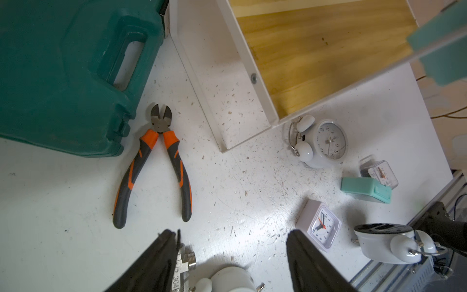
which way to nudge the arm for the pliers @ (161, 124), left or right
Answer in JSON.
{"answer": "left"}

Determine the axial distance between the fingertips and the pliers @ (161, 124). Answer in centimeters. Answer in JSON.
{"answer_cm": 15.4}

